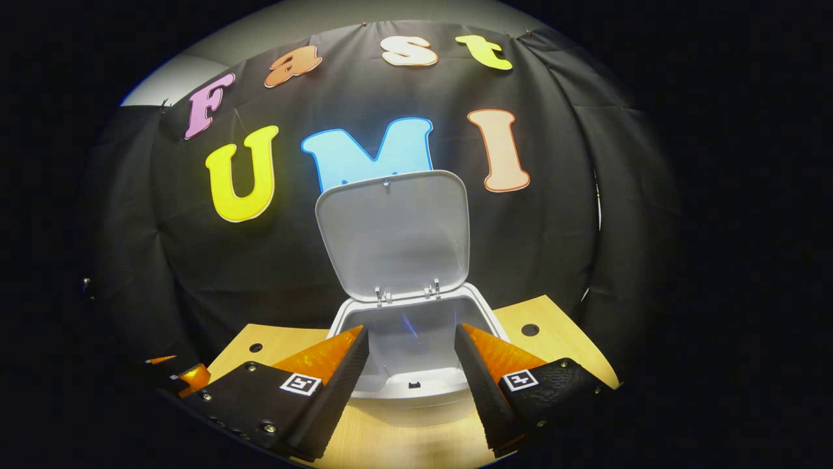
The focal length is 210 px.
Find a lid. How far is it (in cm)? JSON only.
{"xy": [392, 217], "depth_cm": 26.3}
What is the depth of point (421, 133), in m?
0.468
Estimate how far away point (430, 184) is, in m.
0.248
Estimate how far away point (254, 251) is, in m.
0.489
